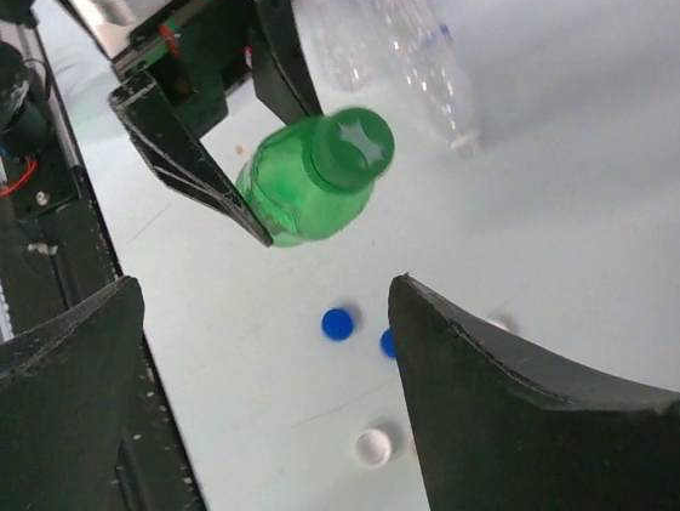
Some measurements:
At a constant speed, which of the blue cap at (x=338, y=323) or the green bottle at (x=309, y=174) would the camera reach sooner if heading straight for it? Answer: The green bottle
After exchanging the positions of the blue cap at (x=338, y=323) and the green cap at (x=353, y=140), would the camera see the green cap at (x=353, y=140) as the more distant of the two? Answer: Yes
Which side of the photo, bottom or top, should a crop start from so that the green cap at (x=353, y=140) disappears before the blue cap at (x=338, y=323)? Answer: Top
